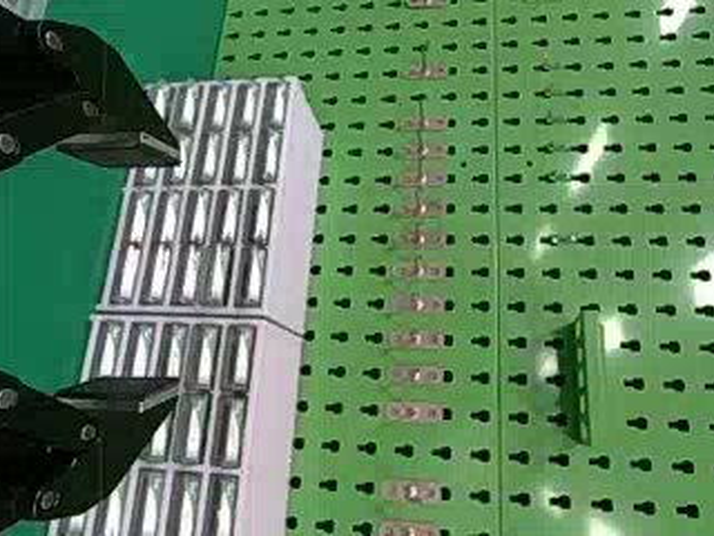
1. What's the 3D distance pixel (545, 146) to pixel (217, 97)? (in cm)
48.6 cm
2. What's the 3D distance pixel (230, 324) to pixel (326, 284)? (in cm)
19.4 cm
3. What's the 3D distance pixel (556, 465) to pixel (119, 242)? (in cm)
62.6 cm
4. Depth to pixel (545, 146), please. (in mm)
727 mm
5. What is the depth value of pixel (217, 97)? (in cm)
67.1 cm
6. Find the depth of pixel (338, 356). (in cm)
69.0 cm
